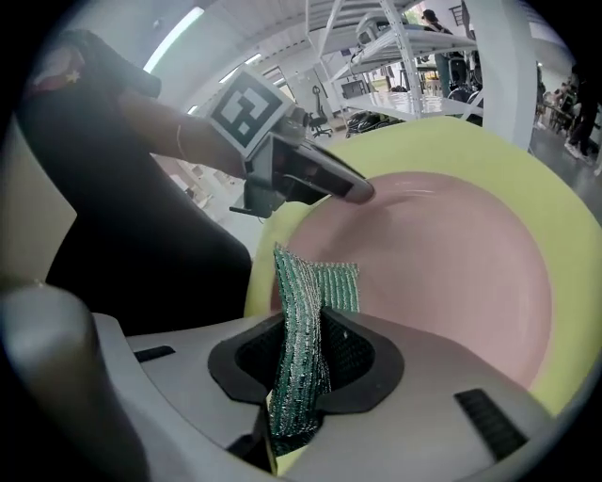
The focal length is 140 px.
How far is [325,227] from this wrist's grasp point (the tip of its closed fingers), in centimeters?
9.9

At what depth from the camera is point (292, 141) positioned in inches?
4.31

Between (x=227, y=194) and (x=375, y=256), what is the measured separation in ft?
9.90

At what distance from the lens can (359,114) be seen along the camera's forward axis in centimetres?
155.9

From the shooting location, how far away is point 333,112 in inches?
132.59

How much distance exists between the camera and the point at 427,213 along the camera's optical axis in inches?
5.43

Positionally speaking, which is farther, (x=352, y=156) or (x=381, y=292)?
(x=352, y=156)

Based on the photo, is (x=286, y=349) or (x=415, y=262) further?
(x=415, y=262)

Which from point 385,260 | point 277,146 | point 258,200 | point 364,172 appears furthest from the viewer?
point 364,172

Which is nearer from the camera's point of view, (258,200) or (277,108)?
(277,108)

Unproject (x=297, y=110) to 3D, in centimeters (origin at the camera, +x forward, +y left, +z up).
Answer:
(12.8, 1.1, 14.6)

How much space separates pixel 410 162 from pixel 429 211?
5.53 inches

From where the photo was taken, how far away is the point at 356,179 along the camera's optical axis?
0.14 m

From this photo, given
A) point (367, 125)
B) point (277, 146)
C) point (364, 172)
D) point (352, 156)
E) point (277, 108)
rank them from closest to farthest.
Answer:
1. point (277, 108)
2. point (277, 146)
3. point (364, 172)
4. point (352, 156)
5. point (367, 125)

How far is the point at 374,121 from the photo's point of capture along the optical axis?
137.0cm

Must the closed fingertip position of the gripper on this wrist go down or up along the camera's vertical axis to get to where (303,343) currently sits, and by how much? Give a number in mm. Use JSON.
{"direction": "down", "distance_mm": 20}

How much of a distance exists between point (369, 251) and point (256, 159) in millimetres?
146

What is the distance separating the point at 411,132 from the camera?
0.26 metres

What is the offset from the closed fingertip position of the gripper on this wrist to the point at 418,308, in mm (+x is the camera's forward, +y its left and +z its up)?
(-8, -104, -8)

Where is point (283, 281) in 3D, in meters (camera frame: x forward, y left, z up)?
(0.102, 0.018, -0.031)

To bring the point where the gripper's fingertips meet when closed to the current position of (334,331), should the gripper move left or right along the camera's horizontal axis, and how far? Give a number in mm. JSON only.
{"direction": "right", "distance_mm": 25}

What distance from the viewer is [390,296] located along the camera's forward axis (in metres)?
0.12

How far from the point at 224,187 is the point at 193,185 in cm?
70.2

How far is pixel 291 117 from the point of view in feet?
0.41

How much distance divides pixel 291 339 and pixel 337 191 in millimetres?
140

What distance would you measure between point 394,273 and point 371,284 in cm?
2.6

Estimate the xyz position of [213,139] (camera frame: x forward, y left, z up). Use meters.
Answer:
(0.115, 0.098, 0.105)
